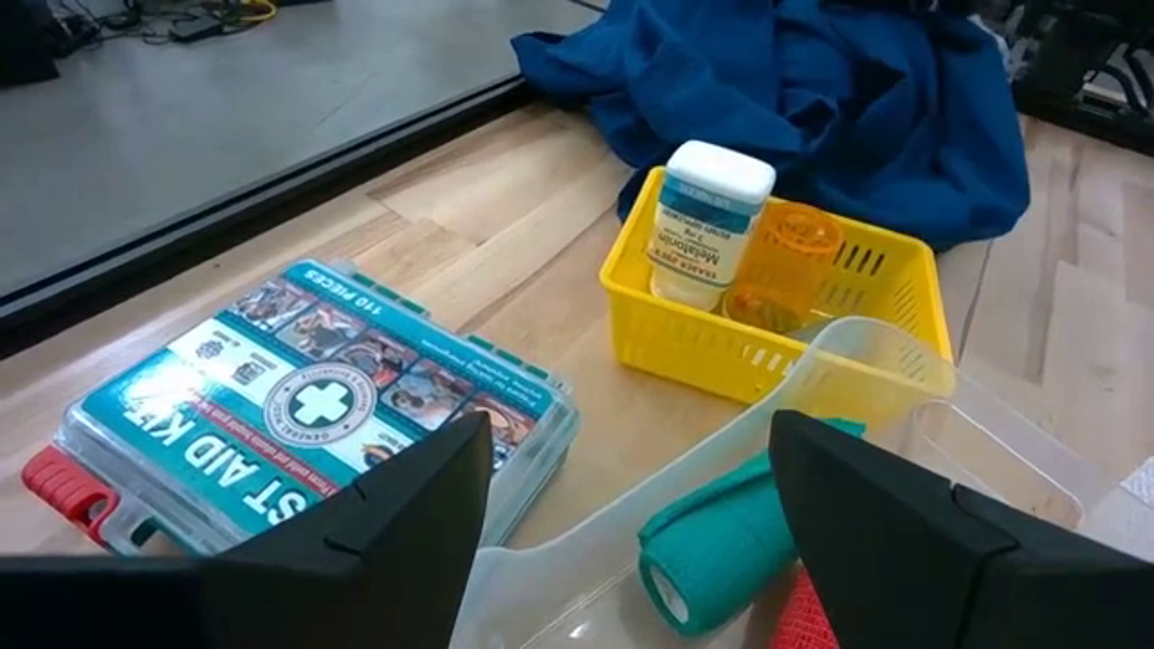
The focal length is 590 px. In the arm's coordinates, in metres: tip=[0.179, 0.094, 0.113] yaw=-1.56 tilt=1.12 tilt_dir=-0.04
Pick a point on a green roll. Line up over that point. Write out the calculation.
Green roll: at (713, 530)
Where the gripper would land: (572, 642)
Error right in the picture ~ 0.045 m
Error up in the picture ~ 0.029 m
Picture right, in the arm's axes = (cos(yaw), sin(yaw)) = (cos(-1.56), sin(-1.56)) = (0.011, -1.000)
Picture up, in the arm's axes = (-sin(yaw), cos(yaw)) = (1.000, 0.011)
Move = error right * picture right + error up * picture up = 0.045 * (0.011, -1.000) + 0.029 * (1.000, 0.011) = (0.029, -0.045) m
Goal = tip + move = (0.179, 0.094) + (0.029, -0.045) = (0.208, 0.049) m
Length of the move = sqrt(0.029**2 + (-0.045)**2) = 0.054 m
Already lined up (within 0.02 m)? 0.054 >= 0.02, so no
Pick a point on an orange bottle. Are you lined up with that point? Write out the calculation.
Orange bottle: at (794, 255)
Where the gripper would land: (572, 642)
Error right in the picture ~ 0.105 m
Error up in the picture ~ 0.169 m
Picture right, in the arm's axes = (cos(yaw), sin(yaw)) = (cos(-1.56), sin(-1.56)) = (0.011, -1.000)
Picture up, in the arm's axes = (-sin(yaw), cos(yaw)) = (1.000, 0.011)
Move = error right * picture right + error up * picture up = 0.105 * (0.011, -1.000) + 0.169 * (1.000, 0.011) = (0.170, -0.103) m
Goal = tip + move = (0.179, 0.094) + (0.170, -0.103) = (0.349, -0.009) m
Length of the move = sqrt(0.170**2 + (-0.103)**2) = 0.199 m
Lined up (within 0.02 m)? 0.199 >= 0.02, so no
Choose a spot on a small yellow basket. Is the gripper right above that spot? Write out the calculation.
Small yellow basket: at (722, 352)
Where the gripper would land: (572, 642)
Error right in the picture ~ 0.061 m
Error up in the picture ~ 0.110 m
Picture right, in the arm's axes = (cos(yaw), sin(yaw)) = (cos(-1.56), sin(-1.56)) = (0.011, -1.000)
Picture up, in the arm's axes = (-sin(yaw), cos(yaw)) = (1.000, 0.011)
Move = error right * picture right + error up * picture up = 0.061 * (0.011, -1.000) + 0.110 * (1.000, 0.011) = (0.111, -0.060) m
Goal = tip + move = (0.179, 0.094) + (0.111, -0.060) = (0.290, 0.034) m
Length of the move = sqrt(0.111**2 + (-0.060)**2) = 0.126 m
Lined up (within 0.02 m)? 0.126 >= 0.02, so no
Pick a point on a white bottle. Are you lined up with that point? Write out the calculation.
White bottle: at (707, 224)
Where the gripper would land: (572, 642)
Error right in the picture ~ 0.055 m
Error up in the picture ~ 0.163 m
Picture right, in the arm's axes = (cos(yaw), sin(yaw)) = (cos(-1.56), sin(-1.56)) = (0.011, -1.000)
Picture up, in the arm's axes = (-sin(yaw), cos(yaw)) = (1.000, 0.011)
Move = error right * picture right + error up * picture up = 0.055 * (0.011, -1.000) + 0.163 * (1.000, 0.011) = (0.164, -0.053) m
Goal = tip + move = (0.179, 0.094) + (0.164, -0.053) = (0.343, 0.041) m
Length of the move = sqrt(0.164**2 + (-0.053)**2) = 0.172 m
Lined up (within 0.02 m)? 0.172 >= 0.02, so no
